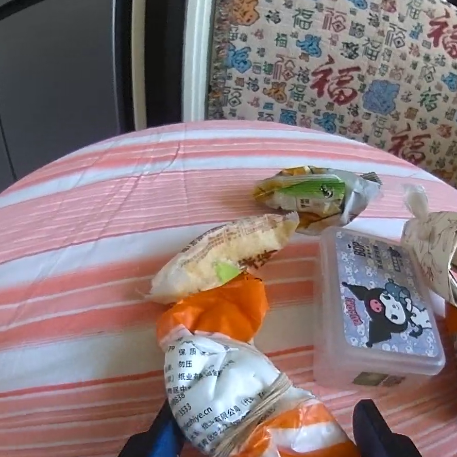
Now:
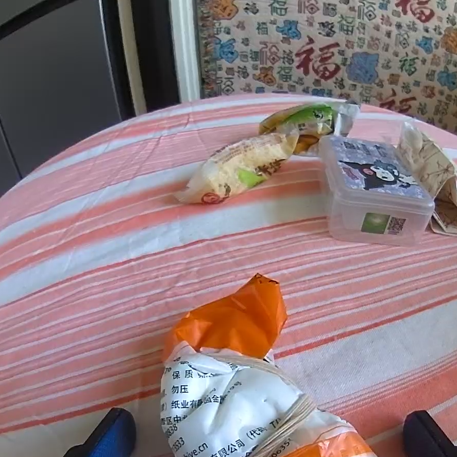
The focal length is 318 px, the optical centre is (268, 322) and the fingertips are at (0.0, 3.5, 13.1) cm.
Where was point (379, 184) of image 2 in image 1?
[386, 334]
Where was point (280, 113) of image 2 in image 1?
[280, 177]
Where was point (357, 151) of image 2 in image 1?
[367, 260]
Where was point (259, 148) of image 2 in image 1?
[247, 236]
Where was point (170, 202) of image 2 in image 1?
[131, 295]
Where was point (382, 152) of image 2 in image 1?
[396, 263]
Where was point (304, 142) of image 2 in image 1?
[305, 219]
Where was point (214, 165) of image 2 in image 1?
[184, 268]
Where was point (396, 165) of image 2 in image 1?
[411, 287]
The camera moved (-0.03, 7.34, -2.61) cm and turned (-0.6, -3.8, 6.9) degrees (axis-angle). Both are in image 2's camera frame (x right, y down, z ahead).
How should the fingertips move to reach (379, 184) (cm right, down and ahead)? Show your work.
Match in image 1: (386, 334)
Lens distortion: too large to triangulate
Depth by eye: about 15.8 cm
Right of the camera: about 6.2 cm
Down from the camera: about -7.7 cm
From the fingertips = (right, down, depth) - fingertips = (6.2, -7.7, 15.8) - (0.0, 3.5, 13.1) = (6.2, -11.2, 2.7) cm
Between the fingers? no
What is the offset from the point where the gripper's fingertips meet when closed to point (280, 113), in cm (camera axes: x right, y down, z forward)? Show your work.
Match in image 1: (280, 177)
Lens distortion: too large to triangulate
Depth by eye: about 22.1 cm
Right of the camera: about 0.9 cm
Down from the camera: about -17.2 cm
From the fingertips = (right, down, depth) - fingertips = (0.9, -17.2, 22.1) - (0.0, 3.5, 13.1) = (0.9, -20.7, 9.0) cm
Between the fingers? no
